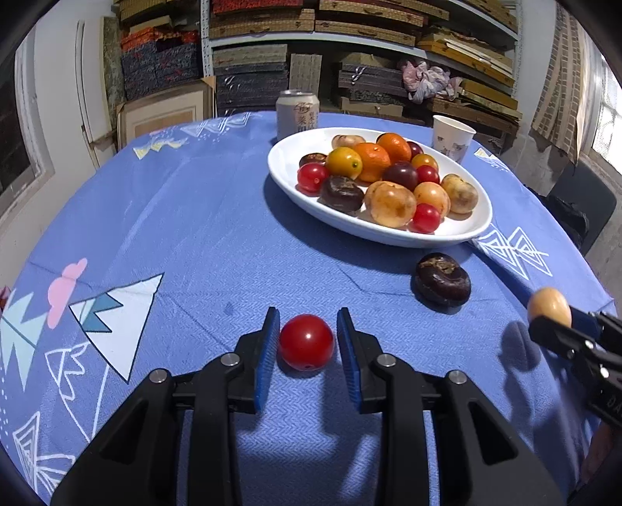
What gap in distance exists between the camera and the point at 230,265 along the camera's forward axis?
17.5 centimetres

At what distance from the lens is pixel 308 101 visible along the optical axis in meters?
0.288

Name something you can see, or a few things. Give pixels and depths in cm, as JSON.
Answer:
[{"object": "single white oval dish", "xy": [296, 156], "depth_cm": 27.2}, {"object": "blue-patterned tabletop", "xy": [187, 218], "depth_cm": 21.4}]

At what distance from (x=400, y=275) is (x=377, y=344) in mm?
97

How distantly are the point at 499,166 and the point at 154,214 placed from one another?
0.640m

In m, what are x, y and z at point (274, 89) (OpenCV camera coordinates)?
(-0.174, -0.876, 1.028)

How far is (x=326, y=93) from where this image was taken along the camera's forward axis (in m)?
1.195

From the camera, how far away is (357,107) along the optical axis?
1080mm

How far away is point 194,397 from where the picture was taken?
0.208 ft

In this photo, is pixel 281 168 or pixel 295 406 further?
pixel 281 168

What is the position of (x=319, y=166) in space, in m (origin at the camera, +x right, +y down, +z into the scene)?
(0.011, -0.086, 0.218)

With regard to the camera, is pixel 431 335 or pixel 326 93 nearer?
pixel 431 335

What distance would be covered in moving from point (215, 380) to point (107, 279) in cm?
17.6

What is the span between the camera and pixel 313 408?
10.9cm

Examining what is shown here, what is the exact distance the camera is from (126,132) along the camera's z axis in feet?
3.093

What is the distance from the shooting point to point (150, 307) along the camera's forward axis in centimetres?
14.5

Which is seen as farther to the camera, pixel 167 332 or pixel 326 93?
pixel 326 93

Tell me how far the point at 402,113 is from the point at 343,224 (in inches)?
51.99
